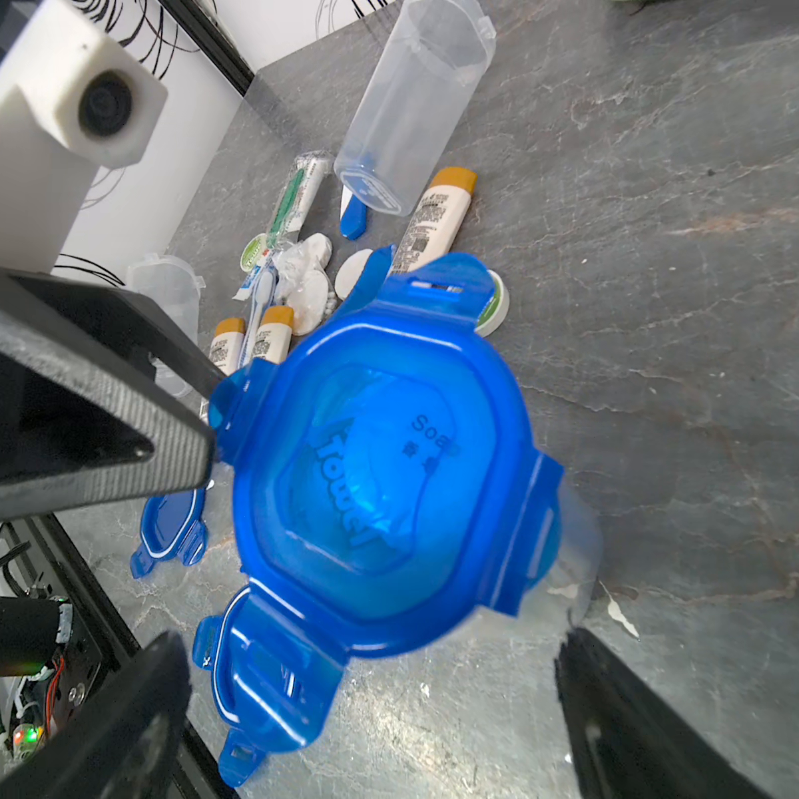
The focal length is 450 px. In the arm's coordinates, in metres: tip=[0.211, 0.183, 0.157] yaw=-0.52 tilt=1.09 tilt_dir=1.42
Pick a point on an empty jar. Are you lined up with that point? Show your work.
Empty jar: at (411, 102)
Where the gripper would land if lowered vertically: (389, 653)
Gap right in the picture ≈ -0.031 m, ignoring height (the point only appears right of the landing spot because of the viewpoint)
Gap up in the picture ≈ 0.354 m
Picture right, in the arm's axes = (cos(yaw), sin(yaw)) = (cos(-0.52), sin(-0.52)) = (0.868, -0.497)
Picture up, in the arm's axes = (-sin(yaw), cos(yaw)) = (0.497, 0.868)
Move = gap right × picture right + gap up × picture up = -0.031 × (0.868, -0.497) + 0.354 × (0.497, 0.868) = (0.149, 0.323) m
Goal = tip + move = (0.211, 0.183) + (0.149, 0.323) = (0.360, 0.506) m
Distance to move = √(0.149² + 0.323²) = 0.356 m
Lined up (within 0.02 m)? 0.356 ≥ 0.02, so no
